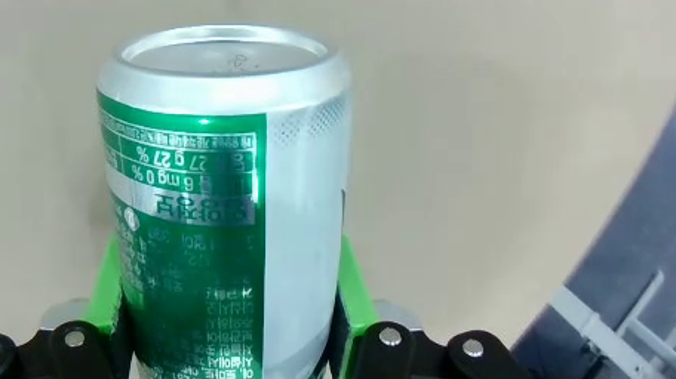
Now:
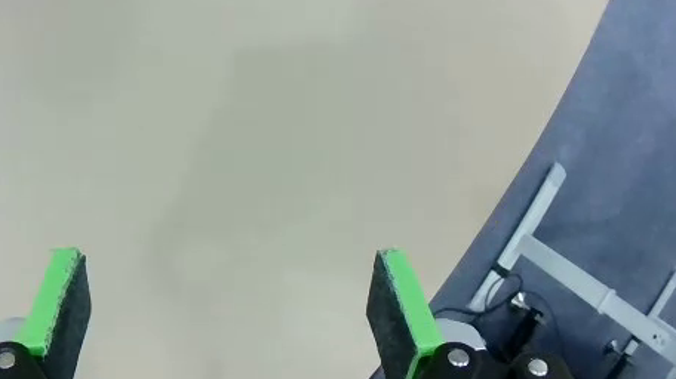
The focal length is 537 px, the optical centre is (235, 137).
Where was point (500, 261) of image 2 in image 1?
hidden
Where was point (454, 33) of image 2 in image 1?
[482, 179]
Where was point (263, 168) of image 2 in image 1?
hidden
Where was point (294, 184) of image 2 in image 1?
hidden
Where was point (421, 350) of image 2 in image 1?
on the gripper
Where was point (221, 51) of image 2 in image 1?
hidden
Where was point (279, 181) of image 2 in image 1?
hidden
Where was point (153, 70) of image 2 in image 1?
[50, 254]
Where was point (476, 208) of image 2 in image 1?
hidden
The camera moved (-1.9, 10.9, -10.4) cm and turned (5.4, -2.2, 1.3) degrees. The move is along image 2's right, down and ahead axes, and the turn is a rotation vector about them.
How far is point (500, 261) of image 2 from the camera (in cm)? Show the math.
Match in image 1: hidden, so can't triangulate
Depth ≈ 136.8 cm
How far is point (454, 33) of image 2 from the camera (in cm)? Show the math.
Match in image 1: (482, 179)
Lens distortion: too large to triangulate
Depth ≈ 33.3 cm
